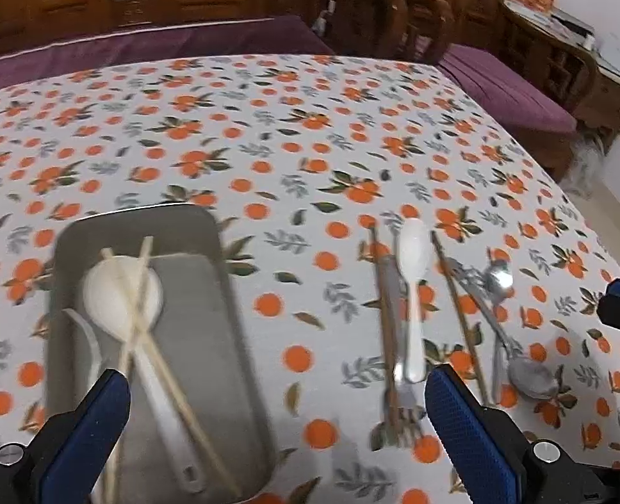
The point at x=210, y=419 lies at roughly 232 mm from the camera.
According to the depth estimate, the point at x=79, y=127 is 421 mm from the camera.
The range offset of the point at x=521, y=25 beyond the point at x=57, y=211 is 876 mm.
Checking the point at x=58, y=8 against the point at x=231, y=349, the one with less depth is the point at x=231, y=349.
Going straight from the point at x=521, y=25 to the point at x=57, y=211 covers 1637 mm.
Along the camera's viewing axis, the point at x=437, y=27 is 768 mm out.
